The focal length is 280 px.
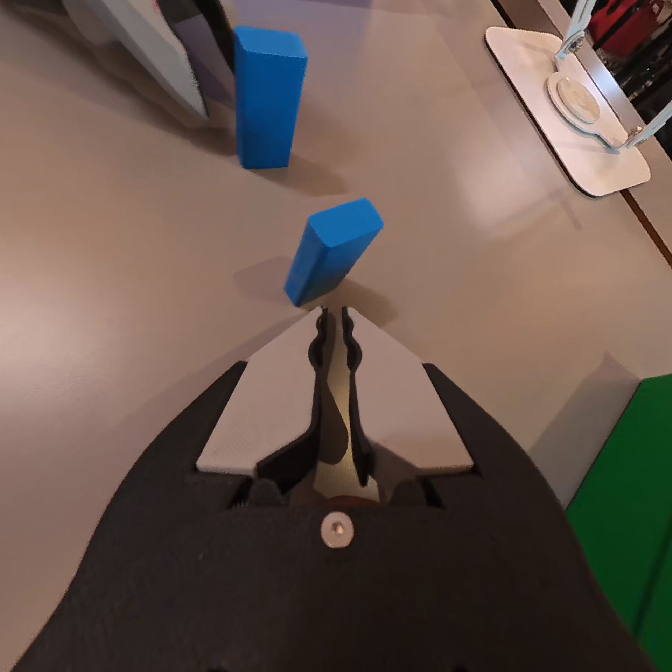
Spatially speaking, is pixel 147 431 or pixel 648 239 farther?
pixel 648 239

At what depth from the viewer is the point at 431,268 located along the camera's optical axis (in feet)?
0.647

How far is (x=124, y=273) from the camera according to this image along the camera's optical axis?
0.134 m

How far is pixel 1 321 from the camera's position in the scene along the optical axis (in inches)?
4.52

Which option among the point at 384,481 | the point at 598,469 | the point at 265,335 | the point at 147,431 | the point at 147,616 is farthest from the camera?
the point at 598,469

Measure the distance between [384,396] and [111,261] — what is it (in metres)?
0.142

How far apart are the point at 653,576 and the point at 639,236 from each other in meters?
0.336

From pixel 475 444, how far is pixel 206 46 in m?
0.277

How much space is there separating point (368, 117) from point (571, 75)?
32.6 cm

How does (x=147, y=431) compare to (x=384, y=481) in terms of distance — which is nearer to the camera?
(x=384, y=481)

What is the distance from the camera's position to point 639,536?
13.6cm

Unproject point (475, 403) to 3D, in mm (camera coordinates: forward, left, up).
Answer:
(80, -40, -19)

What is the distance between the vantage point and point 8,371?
11.1cm

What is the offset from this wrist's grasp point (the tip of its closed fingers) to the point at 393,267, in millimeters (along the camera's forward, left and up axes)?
(35, -39, 31)

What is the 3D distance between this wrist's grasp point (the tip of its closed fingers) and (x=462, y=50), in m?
0.340

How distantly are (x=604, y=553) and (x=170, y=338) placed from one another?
237mm

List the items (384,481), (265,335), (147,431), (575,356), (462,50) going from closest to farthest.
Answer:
(384,481) → (147,431) → (265,335) → (575,356) → (462,50)

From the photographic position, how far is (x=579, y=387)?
21.0 cm

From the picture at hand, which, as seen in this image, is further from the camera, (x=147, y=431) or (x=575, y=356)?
(x=575, y=356)

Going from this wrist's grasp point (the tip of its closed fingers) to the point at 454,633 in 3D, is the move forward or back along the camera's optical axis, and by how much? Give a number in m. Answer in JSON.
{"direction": "back", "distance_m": 0.114}

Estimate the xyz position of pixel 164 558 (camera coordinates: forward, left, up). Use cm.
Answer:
(4.6, 2.8, -3.6)

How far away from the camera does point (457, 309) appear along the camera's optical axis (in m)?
0.194

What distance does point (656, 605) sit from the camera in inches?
4.41

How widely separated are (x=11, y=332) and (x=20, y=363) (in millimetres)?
14

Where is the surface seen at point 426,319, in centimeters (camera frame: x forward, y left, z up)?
(18.4, -5.9, 1.1)

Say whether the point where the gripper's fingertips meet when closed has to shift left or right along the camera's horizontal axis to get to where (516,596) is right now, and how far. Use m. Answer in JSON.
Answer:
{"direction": "right", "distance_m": 0.027}

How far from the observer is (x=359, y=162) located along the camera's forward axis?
20.3cm
